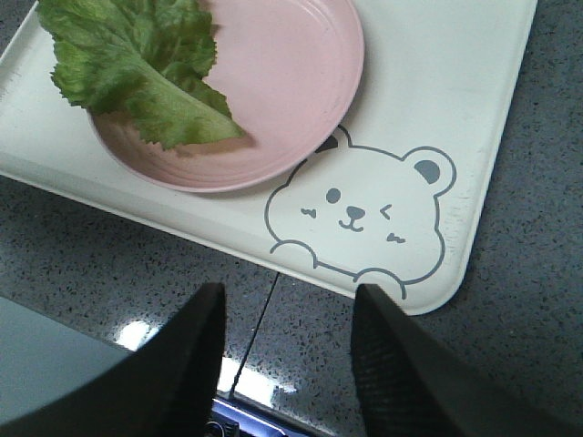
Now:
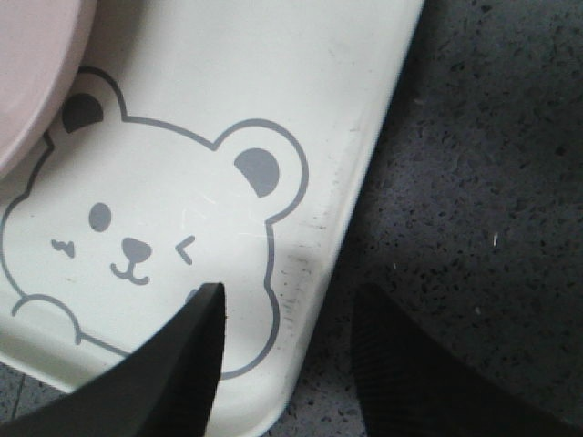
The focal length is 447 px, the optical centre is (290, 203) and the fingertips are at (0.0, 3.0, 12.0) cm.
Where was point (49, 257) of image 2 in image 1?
[299, 218]
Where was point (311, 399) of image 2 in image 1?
[465, 296]
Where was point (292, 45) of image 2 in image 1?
[444, 113]
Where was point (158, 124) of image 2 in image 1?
[369, 148]
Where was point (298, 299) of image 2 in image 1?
[456, 236]
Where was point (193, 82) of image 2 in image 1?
[390, 129]
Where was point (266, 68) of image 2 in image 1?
[430, 123]
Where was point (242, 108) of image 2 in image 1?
[418, 141]
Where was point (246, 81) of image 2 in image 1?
[419, 129]
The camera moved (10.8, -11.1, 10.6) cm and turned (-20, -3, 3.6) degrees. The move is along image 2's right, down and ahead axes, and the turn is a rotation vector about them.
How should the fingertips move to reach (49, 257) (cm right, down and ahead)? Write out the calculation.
Same point in image 1: (299, 218)
Lens distortion: small
With the camera's turn undone = (299, 218) rotated by (20, 3, -3.6) degrees = (320, 56)
Disparity in x = 320 − 49 = 271 px
Pixels from centre = 320 − 290 = 30 px
Depth = (focal length × move right − pixels from centre × move ahead) / disparity = (447 × 10.8 − 30 × 10.6) / 271 = (4827.6 − 318) / 271 = 4509.6 / 271 = 16.6 cm
Right of the camera = (x − centre x) × depth / focal length = (49 − 290) × 16.6 / 447 = -8.9 cm
Down from the camera = (y − centre y) × depth / focal length = (257 − 203) × 16.6 / 447 = 2.0 cm
Offset = (right, down, depth) − fingertips = (-8.9, 2.0, 16.6) − (0.0, 3.0, 12.0) = (-8.9, -1.0, 4.6) cm
Between the fingers? no
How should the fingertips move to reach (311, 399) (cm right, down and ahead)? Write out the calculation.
Same point in image 1: (465, 296)
Lens distortion: small
With the camera's turn undone = (465, 296) rotated by (20, 3, -3.6) degrees = (492, 126)
Disparity in y = 126 − 399 = -273 px
Pixels from centre = 126 − 203 = -77 px
Depth = (focal length × move down − pixels from centre × move ahead) / disparity = (447 × (-11.1) − (-77) × 10.6) / (-273) = (-4961.7 − (-816.2)) / (-273) = -4145.5 / (-273) = 15.2 cm
Right of the camera = (x − centre x) × depth / focal length = (311 − 290) × 15.2 / 447 = 0.7 cm
Down from the camera = (y − centre y) × depth / focal length = (399 − 203) × 15.2 / 447 = 6.7 cm
Offset = (right, down, depth) − fingertips = (0.7, 6.7, 15.2) − (0.0, 3.0, 12.0) = (0.7, 3.7, 3.2) cm
Between the fingers? no
